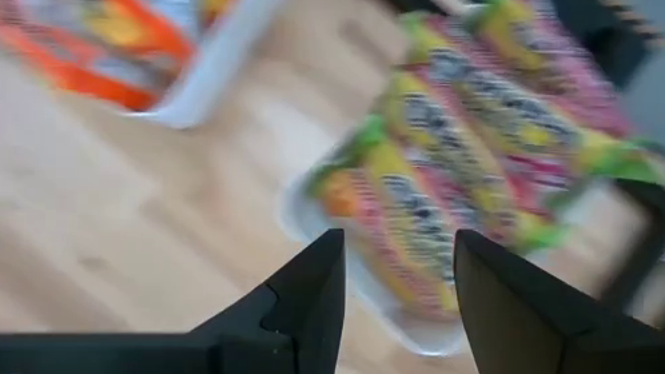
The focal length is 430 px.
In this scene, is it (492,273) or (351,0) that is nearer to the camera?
(492,273)

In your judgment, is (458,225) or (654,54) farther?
(654,54)

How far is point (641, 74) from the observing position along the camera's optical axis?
1.186 m

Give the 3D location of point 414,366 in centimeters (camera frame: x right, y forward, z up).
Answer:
(6.3, 32.6, -13.6)

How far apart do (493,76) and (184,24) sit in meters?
0.173

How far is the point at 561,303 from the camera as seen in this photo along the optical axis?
0.066 metres

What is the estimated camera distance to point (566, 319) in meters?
0.061

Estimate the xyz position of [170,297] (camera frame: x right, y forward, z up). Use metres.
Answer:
(-0.118, 0.326, -0.081)

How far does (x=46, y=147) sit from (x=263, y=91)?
0.546ft

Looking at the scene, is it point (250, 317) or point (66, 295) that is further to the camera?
point (66, 295)

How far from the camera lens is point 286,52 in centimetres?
34.5

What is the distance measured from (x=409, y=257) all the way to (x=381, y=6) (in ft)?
0.712

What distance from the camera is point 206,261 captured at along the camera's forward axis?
0.329m

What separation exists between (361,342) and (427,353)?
0.294 feet

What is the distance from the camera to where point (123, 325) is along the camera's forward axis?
32.3 cm

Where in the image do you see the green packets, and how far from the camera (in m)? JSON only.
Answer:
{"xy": [489, 132], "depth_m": 0.249}

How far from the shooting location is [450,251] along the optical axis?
0.741ft

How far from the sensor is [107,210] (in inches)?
12.99
